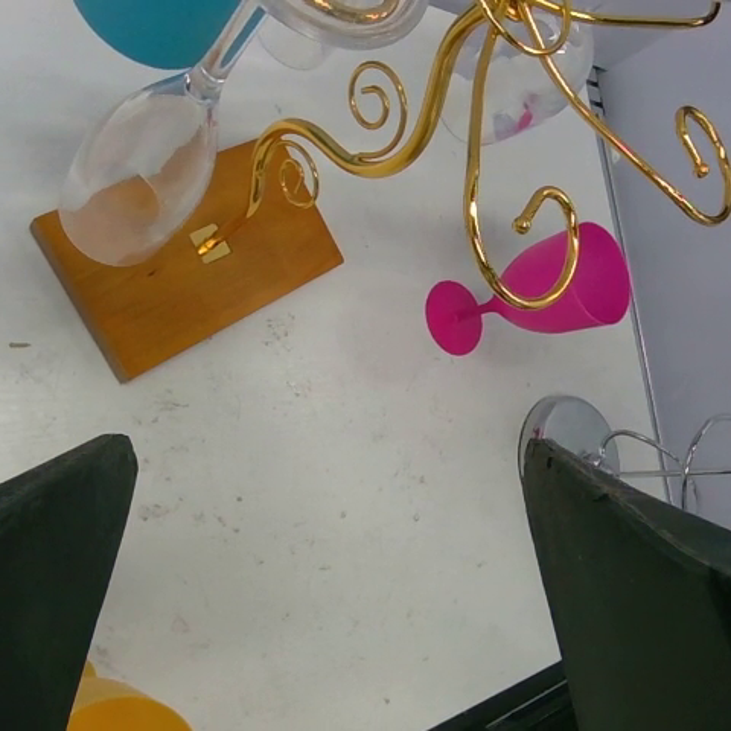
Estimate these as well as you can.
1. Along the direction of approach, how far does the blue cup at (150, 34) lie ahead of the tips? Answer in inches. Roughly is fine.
The blue cup at (150, 34): 9 in.
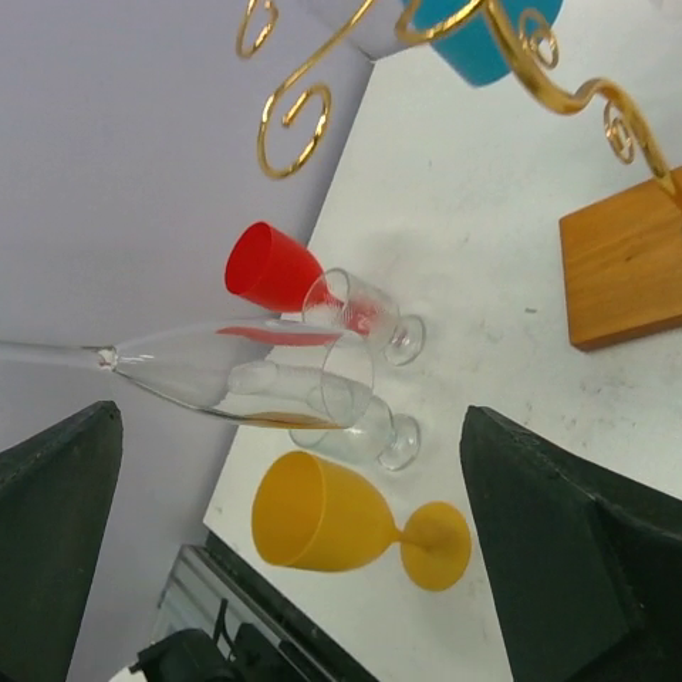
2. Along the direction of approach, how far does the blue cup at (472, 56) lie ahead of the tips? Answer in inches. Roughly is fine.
The blue cup at (472, 56): 12 in.
